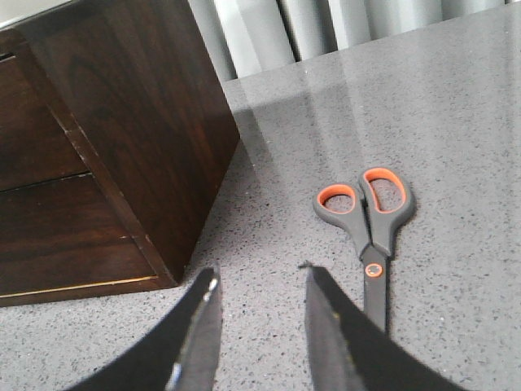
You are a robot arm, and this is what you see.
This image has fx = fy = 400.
in-plane offset from the tool axis to the wooden box at pixel column 139, row 122 ... Left 9.0 cm, up 1.1 cm
end effector lateral offset to the scissors at pixel column 370, row 221 ... Right 8.2 cm
TCP approach distance the scissors at pixel column 370, row 221 ... 17.1 cm
